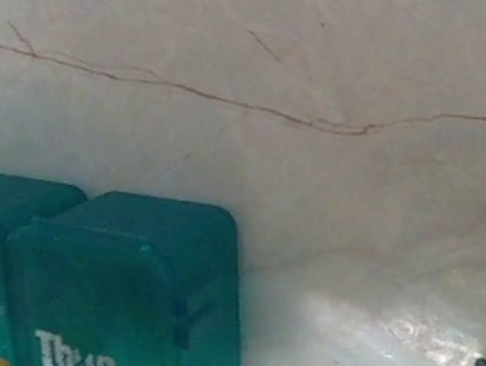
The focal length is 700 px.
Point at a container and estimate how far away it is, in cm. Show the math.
Location: (82, 326)
Edge pixels: (17, 350), (239, 344)
Size in pixels = sqrt((239 - 17)^2 + (350 - 344)^2) = 222 px
Physical size ≈ 3.4 cm
Depth = focal length * physical size / size in pixels = 700 * 3.4 / 222 = 10.7 cm
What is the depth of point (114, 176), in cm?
11.9
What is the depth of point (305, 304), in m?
0.107
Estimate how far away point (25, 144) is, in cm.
12.7
